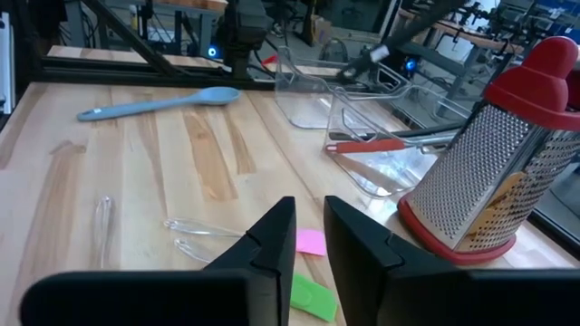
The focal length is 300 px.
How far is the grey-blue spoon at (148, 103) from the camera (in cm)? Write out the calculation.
True span ≈ 26.7 cm
Opposite edges: (82, 112), (239, 93)
Span in pixels = √((239 - 82)² + (112 - 93)²) = 158 px
Depth = focal length × true span / span in pixels = 300 × 26.7 / 158 = 50.7 cm
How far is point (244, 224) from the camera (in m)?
0.346
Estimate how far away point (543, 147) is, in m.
0.281
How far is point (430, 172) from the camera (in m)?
0.375
